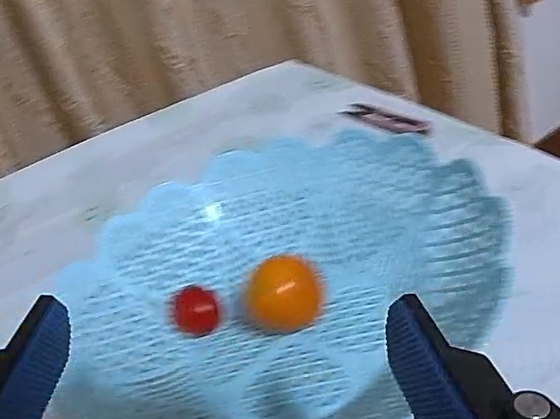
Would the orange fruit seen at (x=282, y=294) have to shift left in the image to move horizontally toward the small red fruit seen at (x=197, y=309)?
Yes.
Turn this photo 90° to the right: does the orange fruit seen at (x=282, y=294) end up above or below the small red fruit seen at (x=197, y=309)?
Below.
